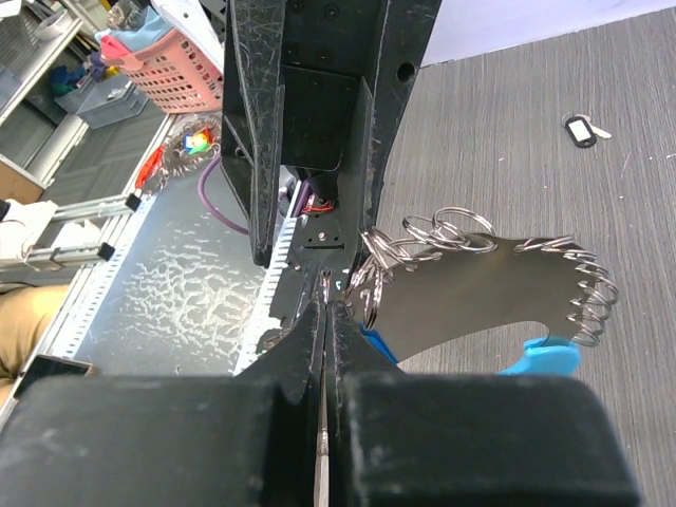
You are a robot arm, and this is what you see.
Input: Please report how much more distance separates the camera from the spot at pixel (262, 173) than from the spot at pixel (570, 392). Measure in millimeters.
Output: 118
Input: Can you tell me whether the spot at pixel (654, 470) or the spot at pixel (77, 359) is closer to the camera?
Output: spot at pixel (654, 470)
Input: What is the depth value of the spot at pixel (281, 187) in millimeters?
Output: 656
